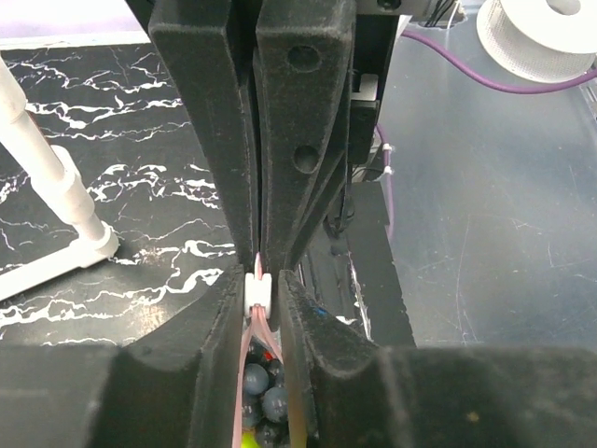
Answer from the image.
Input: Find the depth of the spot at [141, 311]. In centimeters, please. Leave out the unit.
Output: 45.0
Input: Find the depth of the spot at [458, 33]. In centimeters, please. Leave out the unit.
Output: 70.2
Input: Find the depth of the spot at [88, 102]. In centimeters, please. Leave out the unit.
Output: 54.2
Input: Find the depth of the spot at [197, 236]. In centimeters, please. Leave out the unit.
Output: 49.5
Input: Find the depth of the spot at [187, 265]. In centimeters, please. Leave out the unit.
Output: 47.9
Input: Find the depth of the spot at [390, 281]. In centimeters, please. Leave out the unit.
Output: 51.2
